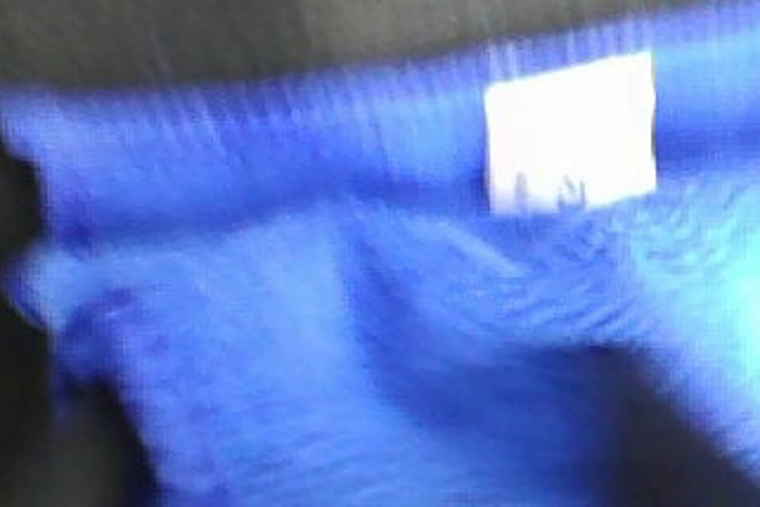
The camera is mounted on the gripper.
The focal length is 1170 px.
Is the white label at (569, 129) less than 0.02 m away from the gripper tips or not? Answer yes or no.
No

